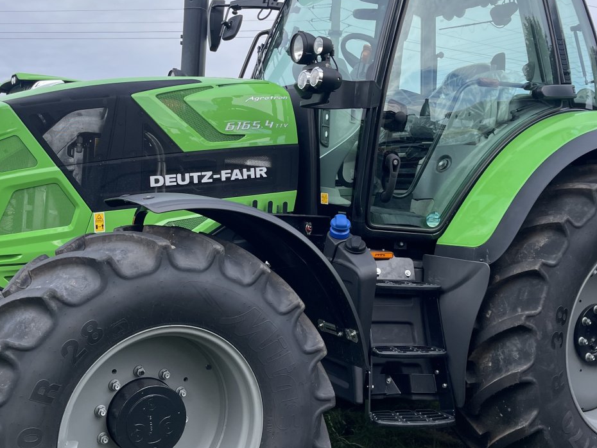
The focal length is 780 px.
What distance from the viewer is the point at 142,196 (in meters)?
2.74

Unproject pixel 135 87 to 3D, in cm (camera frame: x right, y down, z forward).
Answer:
(-68, -57, 320)

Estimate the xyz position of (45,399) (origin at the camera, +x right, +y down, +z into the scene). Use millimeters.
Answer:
(-768, 533, 2339)

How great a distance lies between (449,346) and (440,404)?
24 centimetres

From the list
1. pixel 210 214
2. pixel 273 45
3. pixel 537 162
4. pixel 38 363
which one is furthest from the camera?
pixel 273 45

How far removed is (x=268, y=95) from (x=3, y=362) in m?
1.76

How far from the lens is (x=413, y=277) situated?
3542 millimetres

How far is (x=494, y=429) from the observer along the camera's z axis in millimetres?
3311

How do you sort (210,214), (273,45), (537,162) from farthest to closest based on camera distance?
(273,45)
(537,162)
(210,214)

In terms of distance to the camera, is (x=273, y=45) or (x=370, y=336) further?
(x=273, y=45)

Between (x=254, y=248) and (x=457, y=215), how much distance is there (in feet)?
3.16

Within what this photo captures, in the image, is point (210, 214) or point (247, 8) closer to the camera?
point (210, 214)

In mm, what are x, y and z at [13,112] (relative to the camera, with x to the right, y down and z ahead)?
(-1128, -444, 3015)

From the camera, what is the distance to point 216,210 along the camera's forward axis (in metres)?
2.74

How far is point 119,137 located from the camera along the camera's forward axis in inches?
124

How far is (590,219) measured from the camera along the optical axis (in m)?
3.41

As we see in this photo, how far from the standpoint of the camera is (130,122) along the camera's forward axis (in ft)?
10.4

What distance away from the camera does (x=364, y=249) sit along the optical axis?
10.6 ft

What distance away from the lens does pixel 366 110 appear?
348 cm

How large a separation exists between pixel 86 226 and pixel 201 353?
2.47 ft

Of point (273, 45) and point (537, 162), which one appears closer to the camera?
point (537, 162)

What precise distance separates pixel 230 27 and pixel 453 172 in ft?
5.03

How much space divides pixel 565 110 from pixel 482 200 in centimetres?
83
